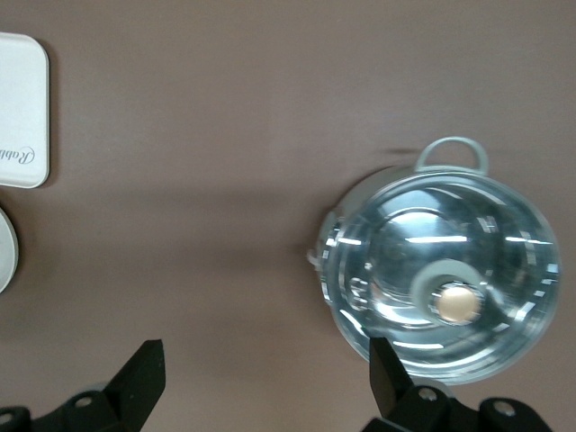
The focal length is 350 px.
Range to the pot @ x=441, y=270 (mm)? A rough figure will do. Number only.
344
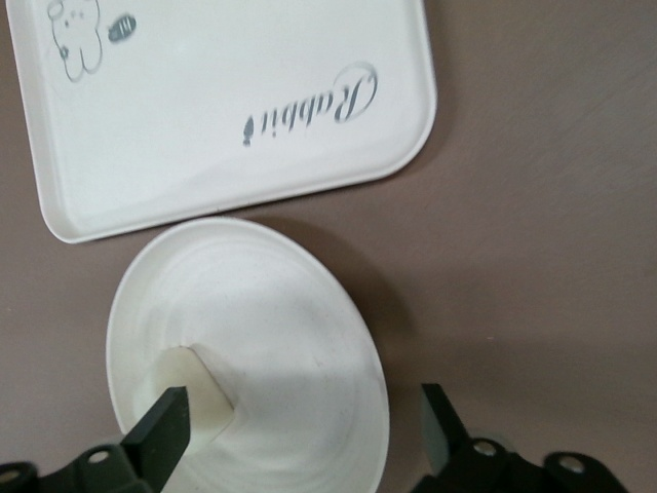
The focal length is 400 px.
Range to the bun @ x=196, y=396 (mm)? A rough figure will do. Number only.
240
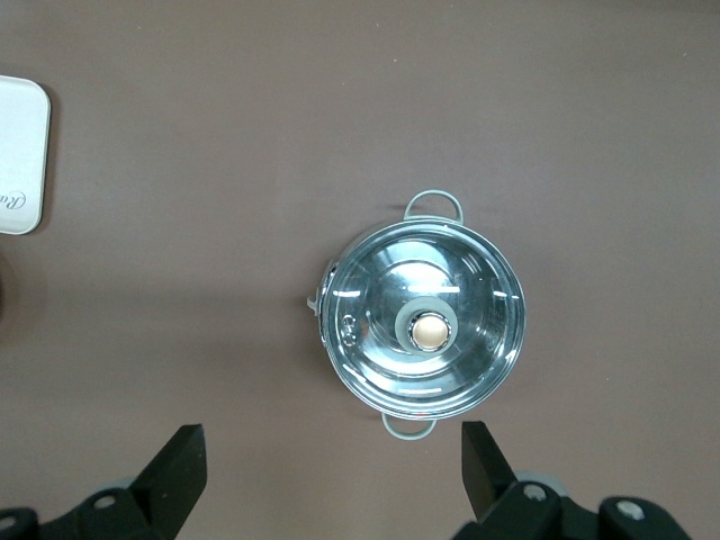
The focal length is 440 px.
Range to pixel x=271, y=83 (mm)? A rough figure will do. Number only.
620
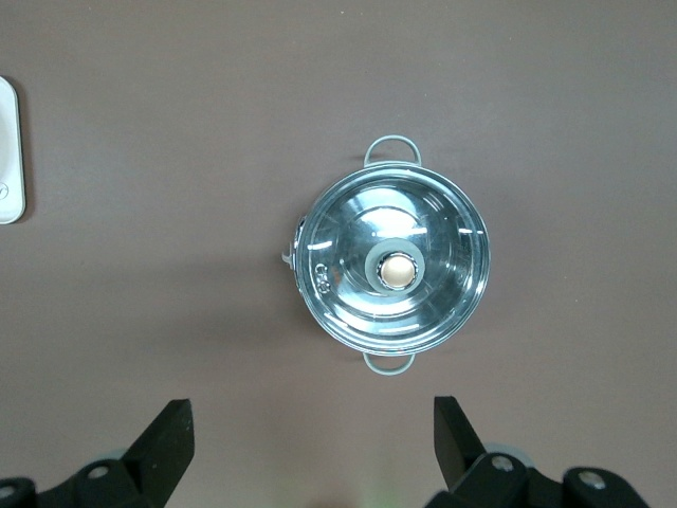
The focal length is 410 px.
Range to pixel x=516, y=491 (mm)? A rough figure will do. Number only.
94
